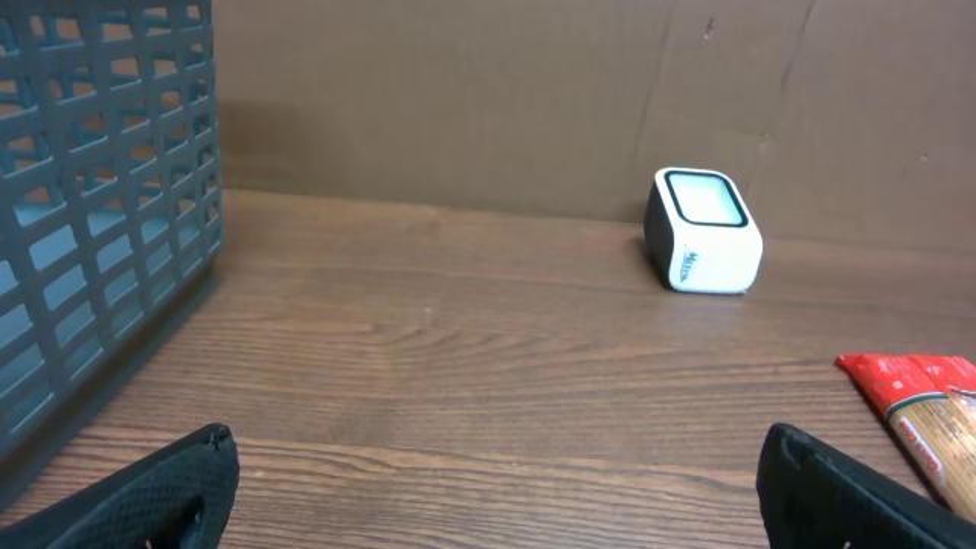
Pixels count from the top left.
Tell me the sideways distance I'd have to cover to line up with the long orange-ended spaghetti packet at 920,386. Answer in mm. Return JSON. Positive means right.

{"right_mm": 303}

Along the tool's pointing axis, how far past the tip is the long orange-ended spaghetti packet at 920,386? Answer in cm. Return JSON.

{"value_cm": 20}

